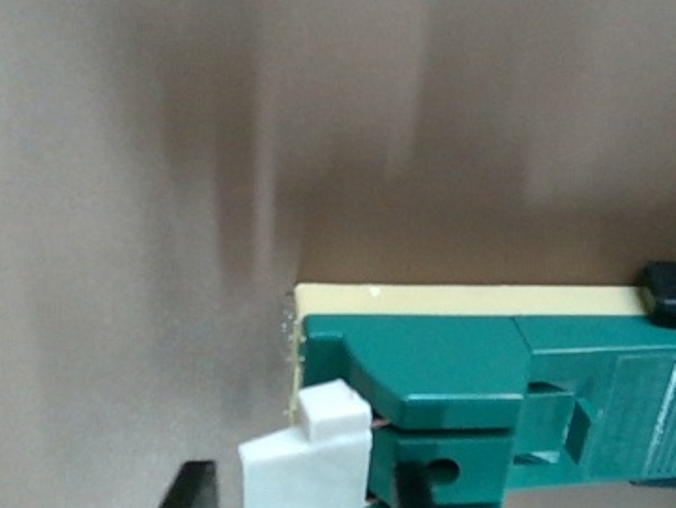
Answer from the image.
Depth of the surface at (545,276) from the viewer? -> 194 millimeters
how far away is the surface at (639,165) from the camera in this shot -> 183 millimeters
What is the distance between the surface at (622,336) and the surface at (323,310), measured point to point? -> 73 millimeters
